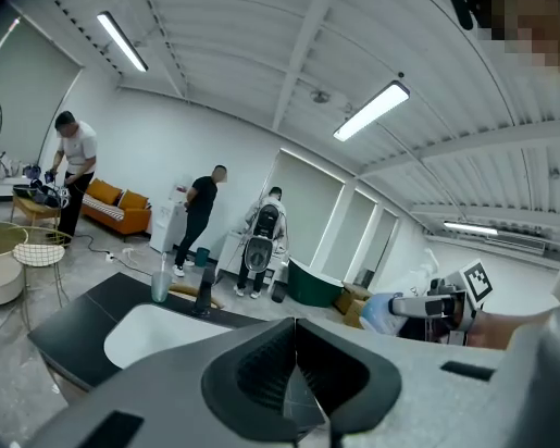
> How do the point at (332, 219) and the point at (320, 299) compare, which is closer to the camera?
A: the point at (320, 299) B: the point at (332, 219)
A
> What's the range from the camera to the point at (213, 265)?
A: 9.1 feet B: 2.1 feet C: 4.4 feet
A
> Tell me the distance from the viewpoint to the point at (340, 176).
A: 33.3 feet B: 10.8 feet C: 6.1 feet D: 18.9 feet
B
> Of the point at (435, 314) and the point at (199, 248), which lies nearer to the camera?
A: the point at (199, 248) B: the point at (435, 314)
B
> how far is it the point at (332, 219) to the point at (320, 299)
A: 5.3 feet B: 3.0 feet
A
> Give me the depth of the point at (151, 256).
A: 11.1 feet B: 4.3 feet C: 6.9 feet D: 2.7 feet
C
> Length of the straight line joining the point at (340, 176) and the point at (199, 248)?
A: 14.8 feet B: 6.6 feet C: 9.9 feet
C
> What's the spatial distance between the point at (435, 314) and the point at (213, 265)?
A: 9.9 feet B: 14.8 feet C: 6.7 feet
A
